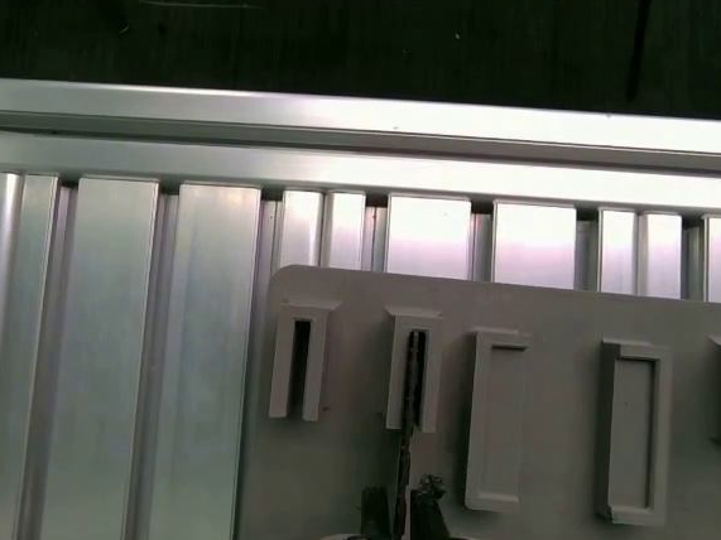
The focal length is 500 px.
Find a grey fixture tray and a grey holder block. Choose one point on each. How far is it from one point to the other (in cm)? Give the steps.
Grey fixture tray: pixel (587, 415), depth: about 17.4 cm
Grey holder block: pixel (635, 369), depth: about 16.7 cm
Offset in the image plane: about 2.2 cm
Depth offset = 17.4 - 16.7 = 0.7 cm
Total distance = sqrt(offset in the image plane^2 + depth offset^2) = sqrt(2.2^2 + 0.7^2) = 2.3 cm
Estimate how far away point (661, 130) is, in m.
0.185
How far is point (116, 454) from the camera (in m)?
0.179
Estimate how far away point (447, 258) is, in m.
0.183
